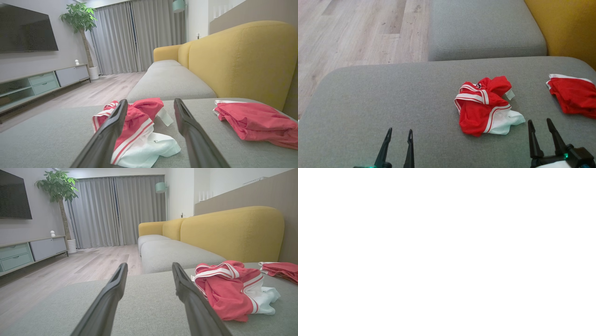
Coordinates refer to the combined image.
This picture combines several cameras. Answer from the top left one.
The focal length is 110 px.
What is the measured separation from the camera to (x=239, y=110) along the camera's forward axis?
28.6cm

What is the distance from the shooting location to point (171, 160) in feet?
0.744

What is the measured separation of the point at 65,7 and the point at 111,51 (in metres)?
1.550

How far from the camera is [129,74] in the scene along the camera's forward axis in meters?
3.595

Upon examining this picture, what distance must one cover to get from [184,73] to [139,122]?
3.009ft

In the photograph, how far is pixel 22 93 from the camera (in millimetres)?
1736

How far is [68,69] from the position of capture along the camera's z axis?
239.8 cm

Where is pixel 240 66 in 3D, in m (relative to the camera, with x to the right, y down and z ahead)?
(0.430, -0.126, 0.526)

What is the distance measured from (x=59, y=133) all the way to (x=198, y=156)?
1.411 feet

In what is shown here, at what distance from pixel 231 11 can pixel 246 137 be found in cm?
128.4

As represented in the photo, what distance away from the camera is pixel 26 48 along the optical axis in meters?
1.841

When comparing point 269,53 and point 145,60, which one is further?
point 145,60

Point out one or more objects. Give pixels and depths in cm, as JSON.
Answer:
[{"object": "garment", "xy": [137, 130], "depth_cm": 24.9}]

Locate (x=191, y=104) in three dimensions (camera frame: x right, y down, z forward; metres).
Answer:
(0.164, 0.045, 0.436)

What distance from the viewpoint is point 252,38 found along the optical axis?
0.484m

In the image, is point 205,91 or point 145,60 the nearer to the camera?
point 205,91

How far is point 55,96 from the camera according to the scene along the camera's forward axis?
2.195 metres

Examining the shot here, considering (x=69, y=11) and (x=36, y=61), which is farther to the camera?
(x=69, y=11)
